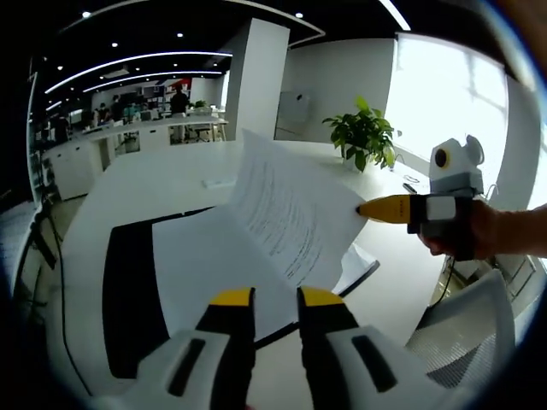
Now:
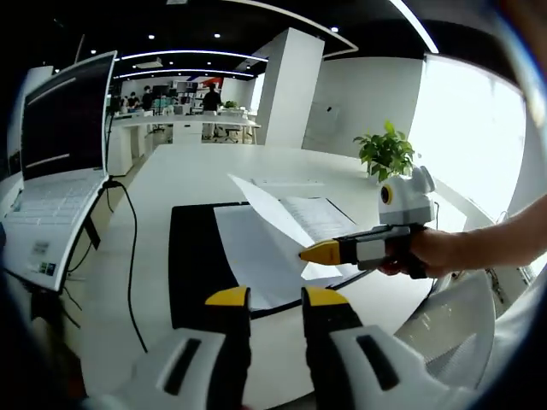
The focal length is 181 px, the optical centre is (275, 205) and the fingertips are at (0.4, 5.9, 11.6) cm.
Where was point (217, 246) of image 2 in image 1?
[150, 274]
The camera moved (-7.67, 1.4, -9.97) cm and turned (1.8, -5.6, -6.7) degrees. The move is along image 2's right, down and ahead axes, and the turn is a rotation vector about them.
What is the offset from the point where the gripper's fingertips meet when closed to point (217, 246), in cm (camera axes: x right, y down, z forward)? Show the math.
In image 1: (150, 274)
Lens distortion: too large to triangulate
Depth by eye: about 33.8 cm
Right of the camera: about -11.5 cm
Down from the camera: about 8.1 cm
From the fingertips = (right, down, depth) - fingertips = (-11.5, 8.1, 33.8) - (0.4, 5.9, 11.6) = (-11.9, 2.2, 22.2) cm
Between the fingers? no
